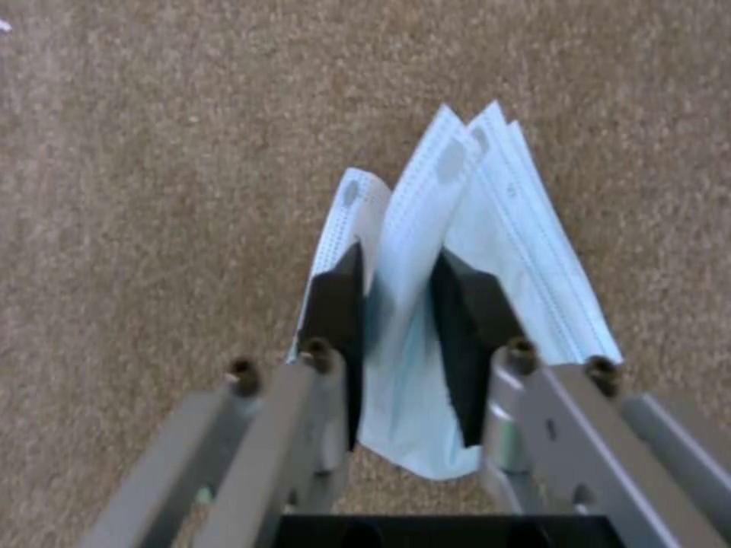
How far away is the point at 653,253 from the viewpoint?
0.468ft

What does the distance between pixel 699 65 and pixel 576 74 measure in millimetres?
48

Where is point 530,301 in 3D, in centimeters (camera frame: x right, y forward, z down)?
(6.1, 13.6, 0.7)

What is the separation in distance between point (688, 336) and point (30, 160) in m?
0.275

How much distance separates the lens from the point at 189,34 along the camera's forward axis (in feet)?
0.518

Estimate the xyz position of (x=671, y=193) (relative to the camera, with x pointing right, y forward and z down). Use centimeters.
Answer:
(12.0, 14.3, -2.4)

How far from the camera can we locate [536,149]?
0.483 feet

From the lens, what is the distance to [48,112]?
16.0 cm

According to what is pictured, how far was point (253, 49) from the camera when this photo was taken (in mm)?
156

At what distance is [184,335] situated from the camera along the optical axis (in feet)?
0.496

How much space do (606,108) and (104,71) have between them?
21.1cm

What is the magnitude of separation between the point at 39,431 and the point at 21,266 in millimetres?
53

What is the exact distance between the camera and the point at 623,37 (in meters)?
0.147

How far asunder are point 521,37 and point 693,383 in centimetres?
12.1

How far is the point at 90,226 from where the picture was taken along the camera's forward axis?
15.6 centimetres

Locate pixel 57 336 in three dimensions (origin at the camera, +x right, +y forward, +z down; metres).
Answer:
(-0.129, 0.154, 0.019)

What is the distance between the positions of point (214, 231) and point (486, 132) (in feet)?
0.375

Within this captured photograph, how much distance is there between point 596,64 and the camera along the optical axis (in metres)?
0.148
